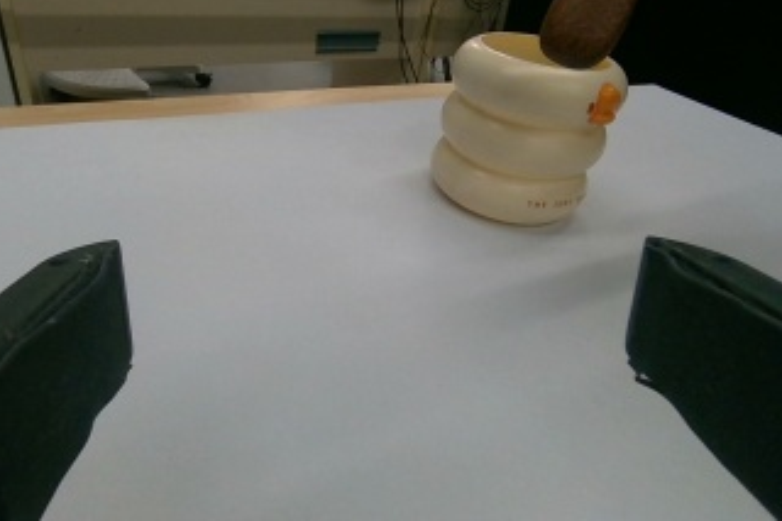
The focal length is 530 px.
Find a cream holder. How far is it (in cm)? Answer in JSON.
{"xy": [529, 111], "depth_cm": 29.0}
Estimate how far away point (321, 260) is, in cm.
28.4
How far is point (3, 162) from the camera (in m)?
0.34
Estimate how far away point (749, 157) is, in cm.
47.2
